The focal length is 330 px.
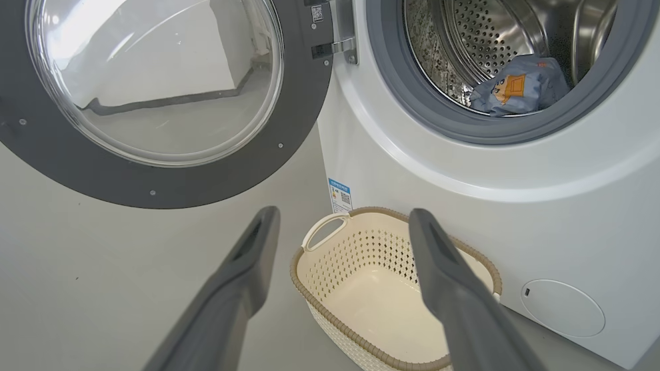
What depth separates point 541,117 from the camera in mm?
352

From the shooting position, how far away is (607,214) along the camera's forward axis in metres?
0.34

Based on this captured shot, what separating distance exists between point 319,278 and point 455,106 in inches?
13.75

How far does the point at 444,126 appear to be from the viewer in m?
0.45

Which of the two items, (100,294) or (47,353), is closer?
(47,353)

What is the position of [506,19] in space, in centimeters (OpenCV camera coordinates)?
(33.6, -31.6, 58.9)

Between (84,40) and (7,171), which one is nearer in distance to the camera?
(84,40)

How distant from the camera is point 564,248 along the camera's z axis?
0.39 m

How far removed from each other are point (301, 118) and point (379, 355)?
0.33m

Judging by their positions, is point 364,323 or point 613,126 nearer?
point 613,126

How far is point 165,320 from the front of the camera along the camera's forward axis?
619 mm

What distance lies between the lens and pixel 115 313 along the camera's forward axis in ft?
2.15

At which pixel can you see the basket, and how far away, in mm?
(375, 350), 363 mm

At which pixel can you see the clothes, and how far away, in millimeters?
(521, 86), 427 millimeters

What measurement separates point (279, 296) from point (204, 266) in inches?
7.81

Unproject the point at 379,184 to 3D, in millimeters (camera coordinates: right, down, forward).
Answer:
(88, -2, 579)

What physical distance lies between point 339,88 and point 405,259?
31.4 centimetres

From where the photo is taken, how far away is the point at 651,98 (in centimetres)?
27.7

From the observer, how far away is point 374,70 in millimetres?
481
